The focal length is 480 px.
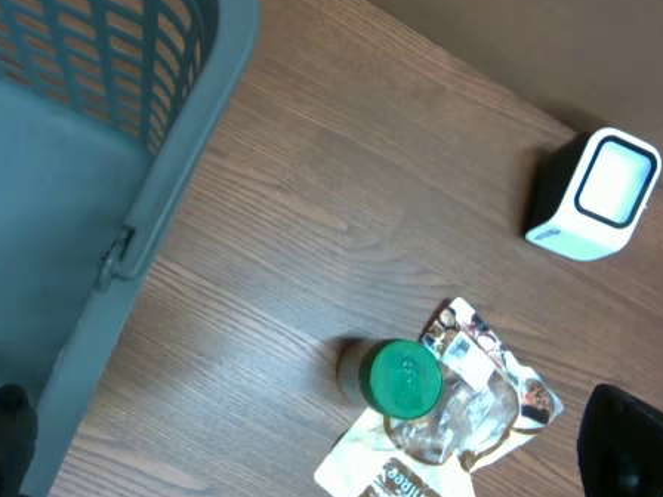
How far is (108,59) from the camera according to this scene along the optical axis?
327 millimetres

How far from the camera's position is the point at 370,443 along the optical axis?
1.550 ft

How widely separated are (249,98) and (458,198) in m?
0.256

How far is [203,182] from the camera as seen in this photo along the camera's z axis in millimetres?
471

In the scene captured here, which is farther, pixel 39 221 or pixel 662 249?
pixel 662 249

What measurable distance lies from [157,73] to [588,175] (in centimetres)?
43.3

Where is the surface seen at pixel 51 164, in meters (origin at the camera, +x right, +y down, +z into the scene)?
(-0.257, -0.077, 0.413)

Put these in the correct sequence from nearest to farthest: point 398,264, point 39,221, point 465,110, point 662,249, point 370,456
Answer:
1. point 39,221
2. point 370,456
3. point 398,264
4. point 465,110
5. point 662,249

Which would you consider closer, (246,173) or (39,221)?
(39,221)

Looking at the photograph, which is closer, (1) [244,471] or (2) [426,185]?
(1) [244,471]

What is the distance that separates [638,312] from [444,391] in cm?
28.7

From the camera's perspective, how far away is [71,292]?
0.402 meters

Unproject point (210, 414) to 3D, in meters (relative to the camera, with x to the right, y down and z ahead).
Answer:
(-0.112, 0.154, 0.436)

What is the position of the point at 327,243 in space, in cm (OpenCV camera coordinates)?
(-0.5, -0.5, 50.1)

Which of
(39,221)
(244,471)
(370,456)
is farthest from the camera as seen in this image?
(370,456)

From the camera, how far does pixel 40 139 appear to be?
16.28 inches

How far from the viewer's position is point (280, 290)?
0.477m

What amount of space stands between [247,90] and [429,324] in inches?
12.29

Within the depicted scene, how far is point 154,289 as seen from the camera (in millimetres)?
439

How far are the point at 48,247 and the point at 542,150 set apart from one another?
0.555 m

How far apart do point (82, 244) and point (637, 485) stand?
1.408ft

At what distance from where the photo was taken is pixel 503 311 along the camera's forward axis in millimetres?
550

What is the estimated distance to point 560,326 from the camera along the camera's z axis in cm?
56.9
